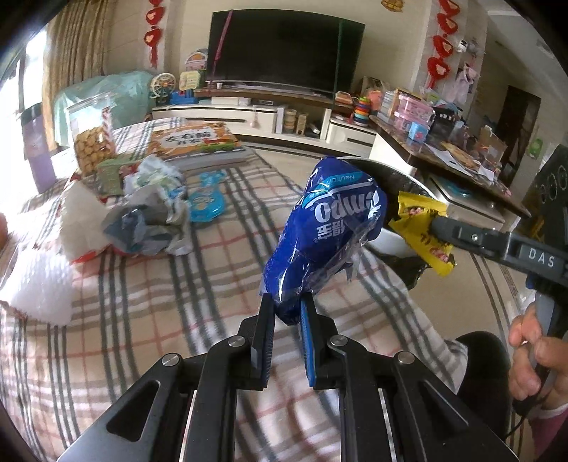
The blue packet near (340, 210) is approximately 4.3 centimeters in width.
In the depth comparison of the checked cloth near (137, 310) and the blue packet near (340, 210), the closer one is the blue packet.
